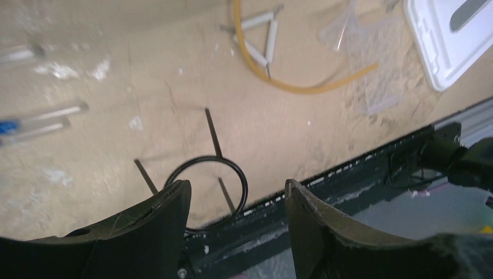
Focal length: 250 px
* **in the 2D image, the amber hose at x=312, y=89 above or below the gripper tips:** Above.
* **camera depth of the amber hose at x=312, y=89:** 38.7 cm.
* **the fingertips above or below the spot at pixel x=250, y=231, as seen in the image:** Above.
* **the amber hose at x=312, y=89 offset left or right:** Right by 10.4 cm.
